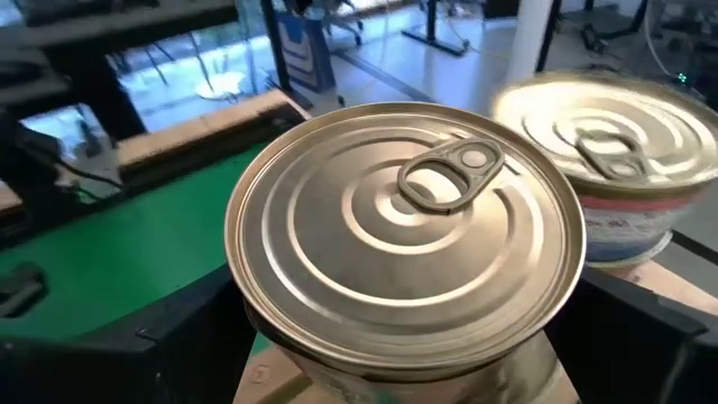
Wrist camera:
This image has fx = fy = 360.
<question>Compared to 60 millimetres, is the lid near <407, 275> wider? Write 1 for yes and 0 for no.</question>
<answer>1</answer>
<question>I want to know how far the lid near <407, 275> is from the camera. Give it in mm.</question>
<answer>77 millimetres</answer>
